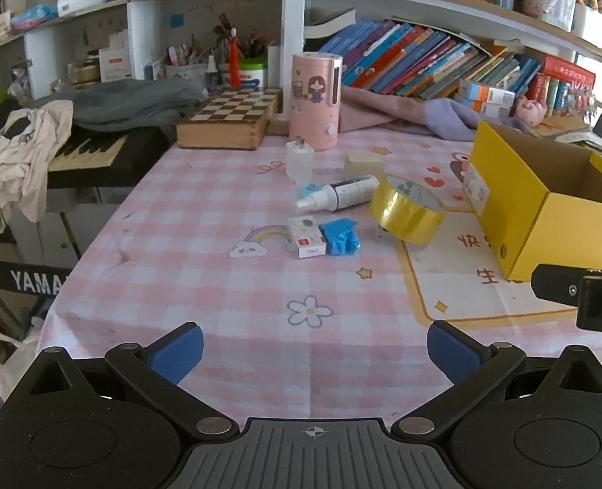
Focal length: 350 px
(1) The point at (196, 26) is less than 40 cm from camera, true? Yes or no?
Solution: No.
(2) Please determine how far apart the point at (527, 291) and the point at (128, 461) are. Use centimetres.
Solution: approx 40.2 cm
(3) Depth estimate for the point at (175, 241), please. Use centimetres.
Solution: 37.8 cm from the camera.
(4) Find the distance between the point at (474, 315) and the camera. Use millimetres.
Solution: Maybe 305 mm.
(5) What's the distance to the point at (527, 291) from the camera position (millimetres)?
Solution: Roughly 329 mm.
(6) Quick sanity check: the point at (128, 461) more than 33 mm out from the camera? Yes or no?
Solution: Yes.
